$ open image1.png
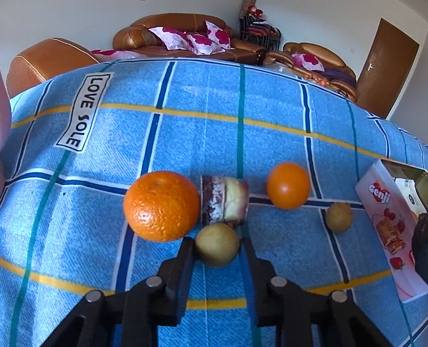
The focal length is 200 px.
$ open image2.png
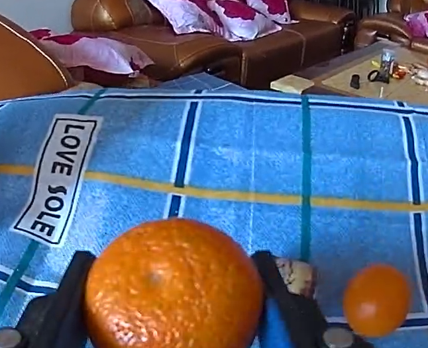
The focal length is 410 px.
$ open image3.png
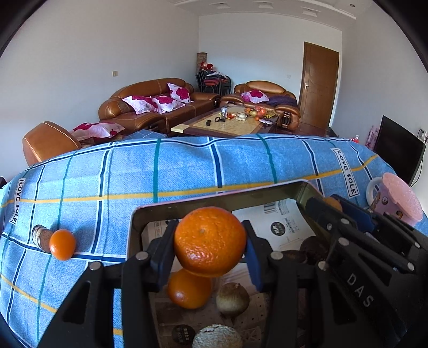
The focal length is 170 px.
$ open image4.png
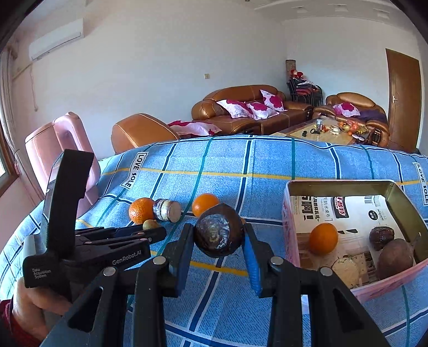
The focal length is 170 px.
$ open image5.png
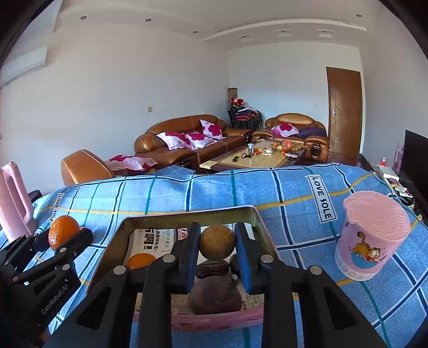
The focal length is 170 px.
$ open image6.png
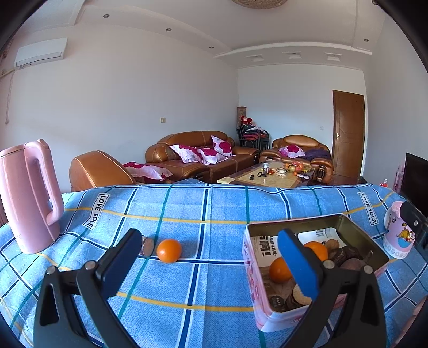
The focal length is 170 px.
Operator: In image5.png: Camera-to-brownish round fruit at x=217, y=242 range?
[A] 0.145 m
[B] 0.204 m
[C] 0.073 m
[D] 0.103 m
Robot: D
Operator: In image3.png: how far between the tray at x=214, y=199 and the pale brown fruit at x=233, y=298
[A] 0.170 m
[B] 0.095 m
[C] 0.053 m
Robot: B
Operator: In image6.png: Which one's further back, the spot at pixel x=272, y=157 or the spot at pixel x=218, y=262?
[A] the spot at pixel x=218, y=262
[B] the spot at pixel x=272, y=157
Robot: B
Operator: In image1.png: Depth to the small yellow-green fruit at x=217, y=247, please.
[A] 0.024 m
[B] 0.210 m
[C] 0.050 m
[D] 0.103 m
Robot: D
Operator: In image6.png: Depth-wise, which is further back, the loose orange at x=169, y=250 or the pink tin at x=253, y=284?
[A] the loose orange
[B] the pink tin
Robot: A
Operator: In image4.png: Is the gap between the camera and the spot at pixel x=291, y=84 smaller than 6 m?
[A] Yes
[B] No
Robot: A
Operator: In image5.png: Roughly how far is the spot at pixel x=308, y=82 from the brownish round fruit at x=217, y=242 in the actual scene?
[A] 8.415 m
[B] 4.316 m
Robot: B
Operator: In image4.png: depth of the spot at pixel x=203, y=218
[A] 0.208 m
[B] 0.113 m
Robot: B
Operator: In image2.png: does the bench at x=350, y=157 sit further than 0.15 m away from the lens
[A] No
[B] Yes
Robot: B
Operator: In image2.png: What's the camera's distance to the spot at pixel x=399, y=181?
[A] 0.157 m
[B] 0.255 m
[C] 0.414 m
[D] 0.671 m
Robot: B
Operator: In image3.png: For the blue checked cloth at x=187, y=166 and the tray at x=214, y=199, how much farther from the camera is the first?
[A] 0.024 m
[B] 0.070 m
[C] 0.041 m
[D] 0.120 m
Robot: C
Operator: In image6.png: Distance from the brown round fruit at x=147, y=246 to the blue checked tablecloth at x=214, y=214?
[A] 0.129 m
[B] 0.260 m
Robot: A
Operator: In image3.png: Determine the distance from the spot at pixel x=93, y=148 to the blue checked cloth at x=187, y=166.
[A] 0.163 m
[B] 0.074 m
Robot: A
